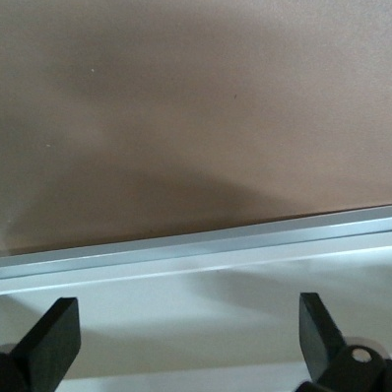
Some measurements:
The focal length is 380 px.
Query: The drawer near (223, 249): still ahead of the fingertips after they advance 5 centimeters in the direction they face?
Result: no
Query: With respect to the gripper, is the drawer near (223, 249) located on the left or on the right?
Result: Right!
